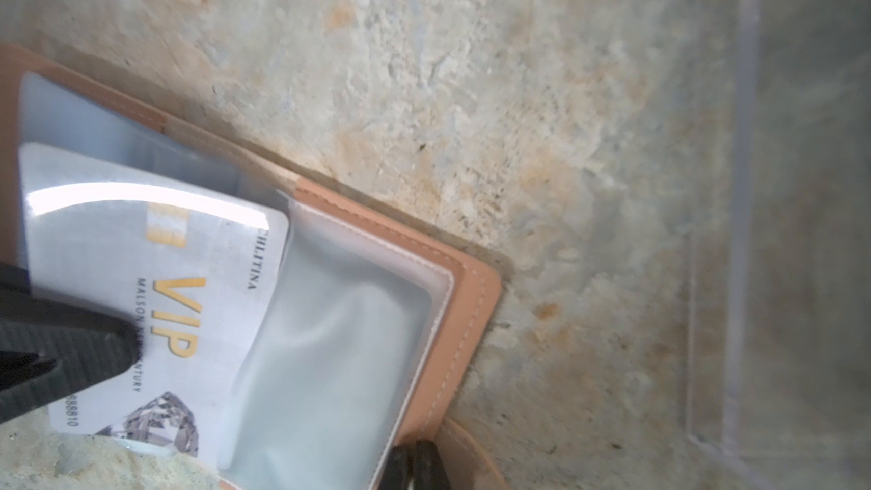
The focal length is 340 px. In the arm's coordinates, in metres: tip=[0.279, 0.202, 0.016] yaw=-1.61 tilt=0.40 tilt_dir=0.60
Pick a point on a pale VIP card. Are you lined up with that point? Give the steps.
Pale VIP card: at (148, 249)
Spot straight below the gripper: (421, 443)
Gap right in the image ~ -0.068 m
Gap up in the image ~ 0.054 m
Image right, in the arm's axes = (cos(yaw), sin(yaw)) = (cos(-1.61), sin(-1.61)) = (-0.039, -0.999)
Image up, in the arm's axes = (-sin(yaw), cos(yaw)) = (0.999, -0.039)
Move = gap right * image right + gap up * image up = -0.068 * (-0.039, -0.999) + 0.054 * (0.999, -0.039) = (0.057, 0.066) m
New position = tip + move = (0.279, 0.202) + (0.057, 0.066) = (0.336, 0.268) m
Distance to move = sqrt(0.057**2 + 0.066**2) = 0.087 m
Lined up (within 0.02 m)? 0.087 >= 0.02, so no
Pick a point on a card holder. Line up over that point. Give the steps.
Card holder: at (382, 304)
Spot straight below the gripper: (421, 443)
Gap right in the image ~ -0.009 m
Gap up in the image ~ 0.041 m
Image right, in the arm's axes = (cos(yaw), sin(yaw)) = (cos(-1.61), sin(-1.61)) = (-0.039, -0.999)
Image up, in the arm's axes = (-sin(yaw), cos(yaw)) = (0.999, -0.039)
Move = gap right * image right + gap up * image up = -0.009 * (-0.039, -0.999) + 0.041 * (0.999, -0.039) = (0.041, 0.007) m
New position = tip + move = (0.279, 0.202) + (0.041, 0.007) = (0.320, 0.209) m
Distance to move = sqrt(0.041**2 + 0.007**2) = 0.042 m
Lined up before moving (within 0.02 m)? 0.042 >= 0.02, so no
